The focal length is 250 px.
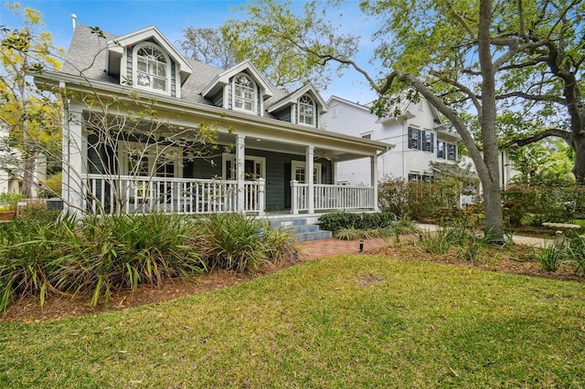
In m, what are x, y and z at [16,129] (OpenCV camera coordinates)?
(-5.02, -1.19, 4.61)

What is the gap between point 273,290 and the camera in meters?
3.56

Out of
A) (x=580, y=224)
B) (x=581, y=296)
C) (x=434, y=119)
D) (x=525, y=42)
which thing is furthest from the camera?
(x=434, y=119)

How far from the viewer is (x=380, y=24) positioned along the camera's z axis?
31.8 ft

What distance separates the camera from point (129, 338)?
7.97ft

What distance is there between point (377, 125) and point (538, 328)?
53.4 ft

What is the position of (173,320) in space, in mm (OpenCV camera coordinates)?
(-1297, 1376, 2748)

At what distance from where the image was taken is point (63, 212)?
5438mm

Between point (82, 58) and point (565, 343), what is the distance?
11.6 meters

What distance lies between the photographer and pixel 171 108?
20.2ft

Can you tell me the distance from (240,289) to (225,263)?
0.90 meters

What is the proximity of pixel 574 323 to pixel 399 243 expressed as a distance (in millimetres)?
3530

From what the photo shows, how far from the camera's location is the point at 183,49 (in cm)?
1908

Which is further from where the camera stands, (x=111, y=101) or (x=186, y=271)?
(x=111, y=101)

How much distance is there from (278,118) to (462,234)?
26.3ft

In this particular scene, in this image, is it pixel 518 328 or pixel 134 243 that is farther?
pixel 134 243

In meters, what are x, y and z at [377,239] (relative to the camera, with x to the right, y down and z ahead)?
(2.70, 1.43, 8.00)

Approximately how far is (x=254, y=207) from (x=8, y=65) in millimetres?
16236

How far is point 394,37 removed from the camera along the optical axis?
32.2 ft

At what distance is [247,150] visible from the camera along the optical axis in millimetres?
10453

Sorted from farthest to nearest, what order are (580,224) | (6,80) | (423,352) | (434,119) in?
(434,119) → (580,224) → (6,80) → (423,352)

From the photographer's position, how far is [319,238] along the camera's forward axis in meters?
8.09

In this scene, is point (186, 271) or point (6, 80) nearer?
point (186, 271)
